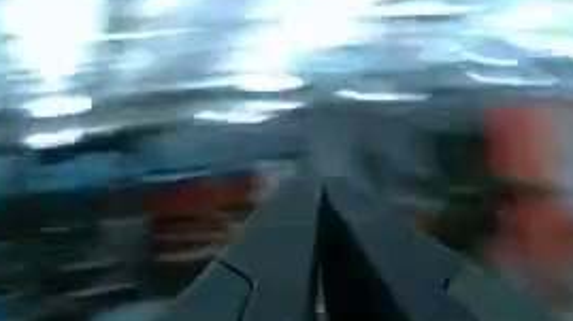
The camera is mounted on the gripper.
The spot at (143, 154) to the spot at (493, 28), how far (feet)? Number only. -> 7.1
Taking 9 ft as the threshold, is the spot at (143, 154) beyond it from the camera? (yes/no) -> yes
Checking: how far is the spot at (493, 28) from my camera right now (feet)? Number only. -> 12.7
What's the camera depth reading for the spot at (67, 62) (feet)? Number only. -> 12.0
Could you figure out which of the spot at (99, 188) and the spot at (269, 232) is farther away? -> spot at (99, 188)
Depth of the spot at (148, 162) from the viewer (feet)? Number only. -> 13.6
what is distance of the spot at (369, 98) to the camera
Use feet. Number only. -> 14.1
